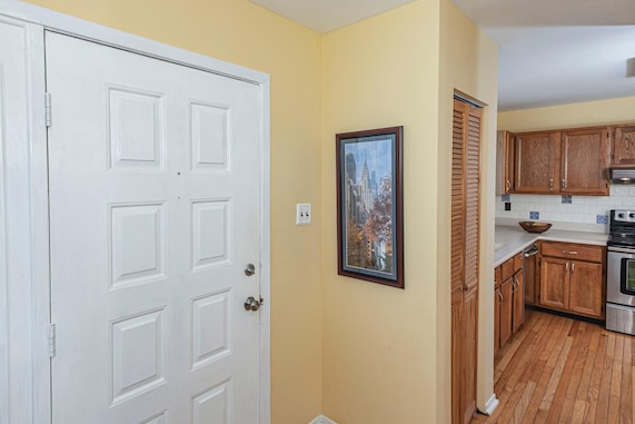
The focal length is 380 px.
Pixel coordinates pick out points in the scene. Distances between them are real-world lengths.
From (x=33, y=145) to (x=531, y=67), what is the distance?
3.13 m

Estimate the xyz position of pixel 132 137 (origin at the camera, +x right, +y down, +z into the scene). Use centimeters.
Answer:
(-69, -28, 139)

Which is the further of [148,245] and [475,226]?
[475,226]

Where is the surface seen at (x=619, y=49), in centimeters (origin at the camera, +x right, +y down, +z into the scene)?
(195, -104, 253)

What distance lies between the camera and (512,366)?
10.1ft

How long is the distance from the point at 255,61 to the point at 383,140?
733mm

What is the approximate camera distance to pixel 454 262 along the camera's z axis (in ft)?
6.69

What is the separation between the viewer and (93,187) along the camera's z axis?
129 centimetres

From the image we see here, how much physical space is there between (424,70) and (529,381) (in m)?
2.44

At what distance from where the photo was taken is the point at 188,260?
158cm

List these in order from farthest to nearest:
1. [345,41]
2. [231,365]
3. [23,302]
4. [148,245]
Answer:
[345,41], [231,365], [148,245], [23,302]

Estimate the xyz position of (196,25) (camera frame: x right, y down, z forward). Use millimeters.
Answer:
(-507, -779, 1582)

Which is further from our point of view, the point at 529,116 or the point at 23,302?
the point at 529,116

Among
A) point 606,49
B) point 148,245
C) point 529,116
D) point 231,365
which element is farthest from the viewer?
point 529,116

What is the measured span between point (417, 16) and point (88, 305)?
1.85 meters

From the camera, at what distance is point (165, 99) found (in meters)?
1.48

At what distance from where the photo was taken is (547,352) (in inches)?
131

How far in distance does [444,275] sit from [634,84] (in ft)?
9.80

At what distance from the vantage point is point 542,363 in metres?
3.12

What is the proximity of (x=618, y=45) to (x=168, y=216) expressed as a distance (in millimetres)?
2853

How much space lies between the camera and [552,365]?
309 centimetres

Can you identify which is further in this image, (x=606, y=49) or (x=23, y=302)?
(x=606, y=49)

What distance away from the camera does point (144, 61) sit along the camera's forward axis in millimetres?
1420
